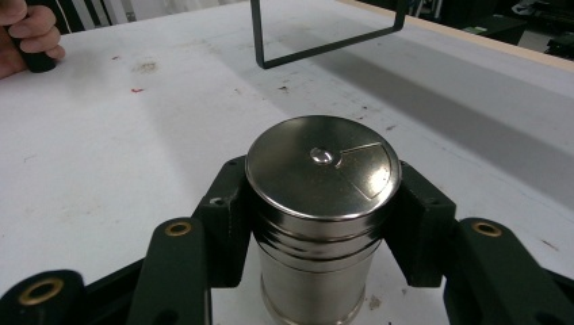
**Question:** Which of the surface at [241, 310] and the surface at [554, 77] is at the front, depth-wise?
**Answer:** The surface at [241, 310].

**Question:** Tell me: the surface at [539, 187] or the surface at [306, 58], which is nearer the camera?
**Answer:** The surface at [539, 187].

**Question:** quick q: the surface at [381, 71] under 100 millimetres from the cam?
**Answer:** No.

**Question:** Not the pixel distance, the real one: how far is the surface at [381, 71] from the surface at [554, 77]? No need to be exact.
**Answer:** 158 millimetres.

